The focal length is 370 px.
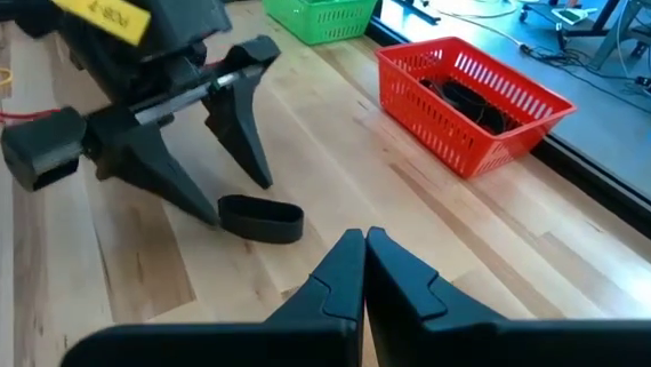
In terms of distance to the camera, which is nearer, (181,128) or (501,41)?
(181,128)

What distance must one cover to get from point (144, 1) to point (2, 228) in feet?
0.586

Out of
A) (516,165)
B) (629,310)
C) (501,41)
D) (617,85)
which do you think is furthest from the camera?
(501,41)

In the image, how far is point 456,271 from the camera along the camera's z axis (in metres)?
0.248

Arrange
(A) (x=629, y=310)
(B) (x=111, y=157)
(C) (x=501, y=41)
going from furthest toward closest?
(C) (x=501, y=41) → (A) (x=629, y=310) → (B) (x=111, y=157)

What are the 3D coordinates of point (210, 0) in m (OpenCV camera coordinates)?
(-0.061, -0.096, 0.195)

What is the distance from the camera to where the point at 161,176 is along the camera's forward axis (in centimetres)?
21.8

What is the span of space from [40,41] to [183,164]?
276 mm

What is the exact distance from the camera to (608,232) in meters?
0.286

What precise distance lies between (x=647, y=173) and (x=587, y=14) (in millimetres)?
1756

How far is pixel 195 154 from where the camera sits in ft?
1.007

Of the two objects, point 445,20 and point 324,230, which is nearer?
point 324,230

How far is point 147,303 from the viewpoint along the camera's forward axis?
0.213 meters

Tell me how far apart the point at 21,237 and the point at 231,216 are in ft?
0.432

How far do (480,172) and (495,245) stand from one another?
0.072 m

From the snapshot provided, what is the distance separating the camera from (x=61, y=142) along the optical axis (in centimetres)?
18.3

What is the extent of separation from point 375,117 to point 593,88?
264.4cm

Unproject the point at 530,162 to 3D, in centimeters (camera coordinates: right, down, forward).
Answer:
(19.2, -1.9, 34.2)

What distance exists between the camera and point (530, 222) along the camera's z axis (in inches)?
11.27

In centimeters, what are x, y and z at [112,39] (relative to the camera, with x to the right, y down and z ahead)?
(-12.1, -8.2, 21.1)

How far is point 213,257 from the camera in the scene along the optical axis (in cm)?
23.9

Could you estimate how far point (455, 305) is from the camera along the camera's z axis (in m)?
0.061

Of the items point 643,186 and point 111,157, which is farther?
point 643,186
